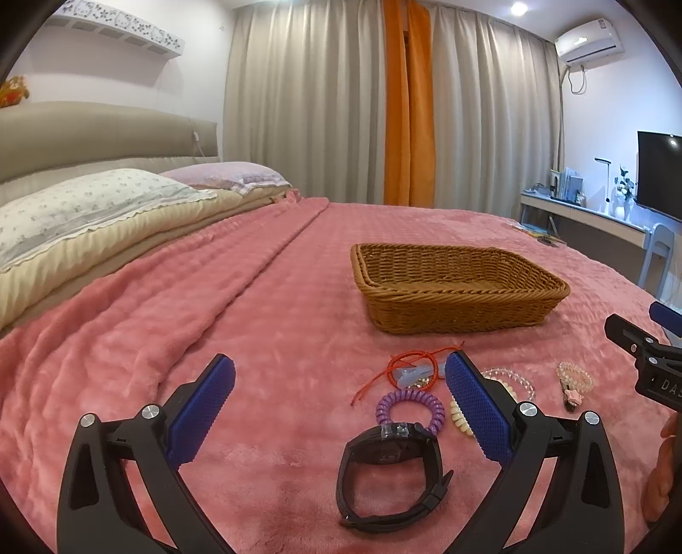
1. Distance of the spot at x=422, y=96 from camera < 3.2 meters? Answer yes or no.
yes
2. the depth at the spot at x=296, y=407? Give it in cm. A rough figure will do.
approx. 18 centimeters
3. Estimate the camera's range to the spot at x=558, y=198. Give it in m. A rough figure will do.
approx. 1.52 meters
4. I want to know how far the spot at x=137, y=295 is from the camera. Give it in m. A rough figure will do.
approx. 0.30 meters
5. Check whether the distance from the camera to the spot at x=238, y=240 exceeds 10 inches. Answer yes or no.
yes
